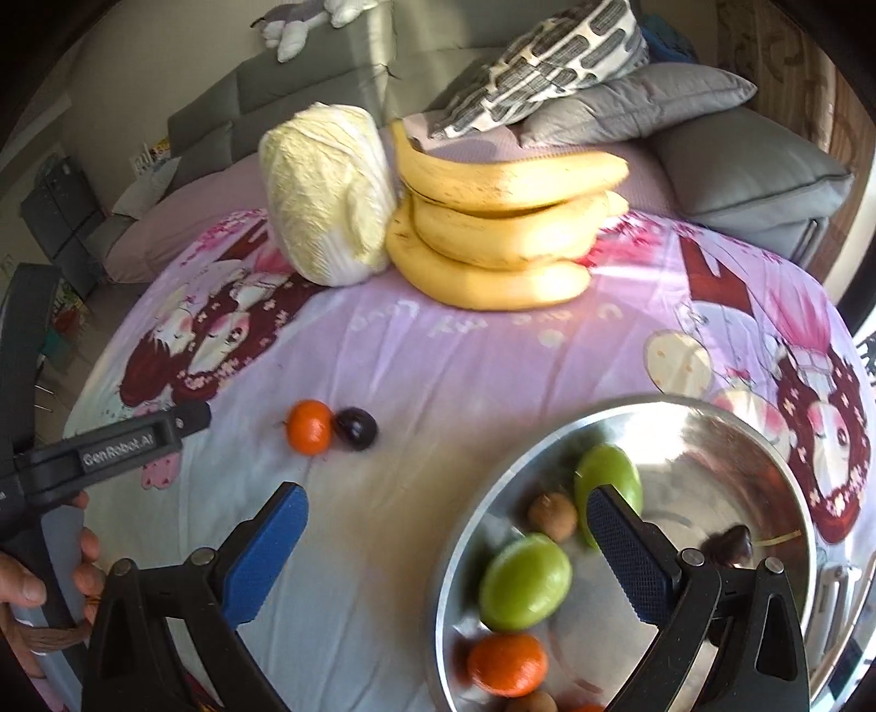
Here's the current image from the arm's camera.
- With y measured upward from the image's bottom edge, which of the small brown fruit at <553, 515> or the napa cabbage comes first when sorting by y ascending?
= the small brown fruit
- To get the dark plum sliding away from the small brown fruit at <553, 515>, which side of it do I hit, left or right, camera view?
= right
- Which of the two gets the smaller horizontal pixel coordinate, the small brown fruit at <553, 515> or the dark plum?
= the dark plum
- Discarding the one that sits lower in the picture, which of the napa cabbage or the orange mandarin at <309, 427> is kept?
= the napa cabbage
